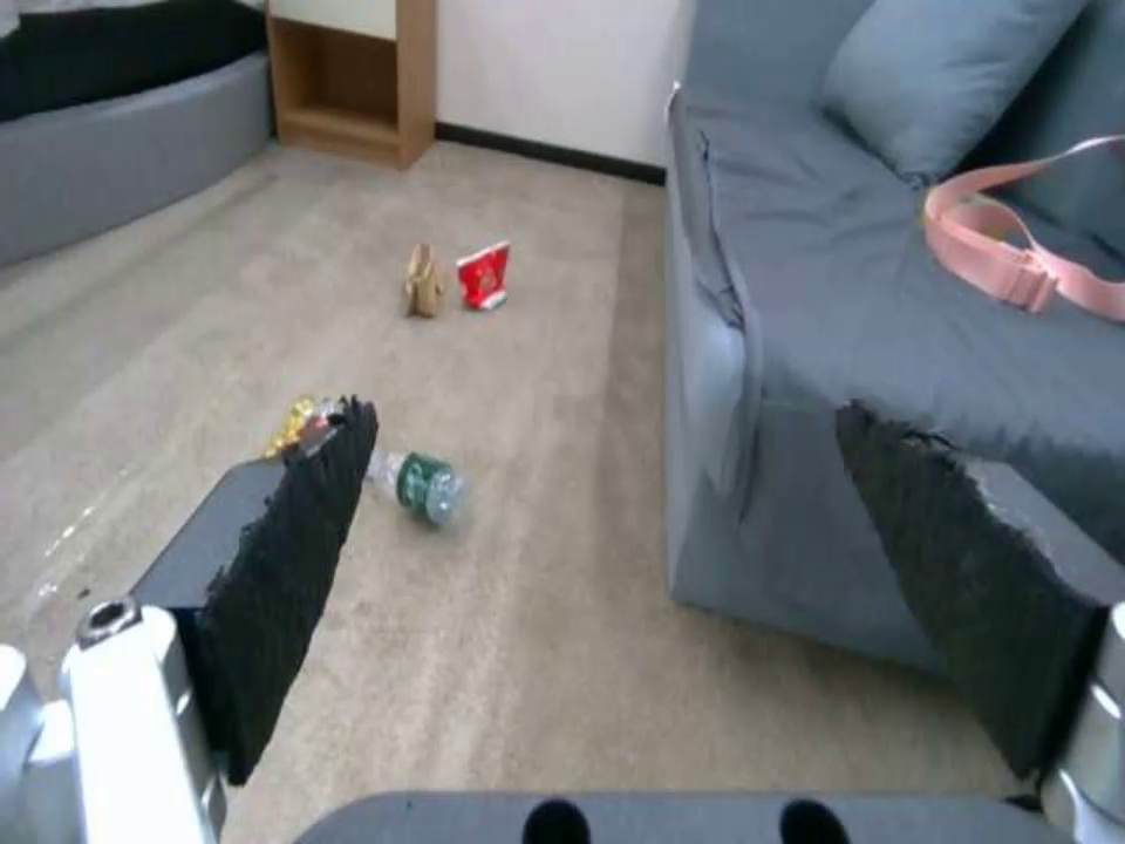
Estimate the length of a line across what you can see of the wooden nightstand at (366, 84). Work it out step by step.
True size ≈ 48.6 cm
Edge pixels: (273, 84), (434, 84)
Size in the image = 434 - 273 = 161 px
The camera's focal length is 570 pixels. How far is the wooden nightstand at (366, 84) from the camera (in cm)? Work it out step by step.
Depth = focal length × true size / size in the image = 570 × 48.6 / 161 = 172.1 cm
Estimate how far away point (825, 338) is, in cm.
59.5
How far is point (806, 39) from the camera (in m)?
1.63
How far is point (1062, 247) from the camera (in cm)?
92.0
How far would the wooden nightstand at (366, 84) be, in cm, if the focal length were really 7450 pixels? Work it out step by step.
Depth = focal length × true size / size in the image = 7450 × 48.6 / 161 = 2248.9 cm
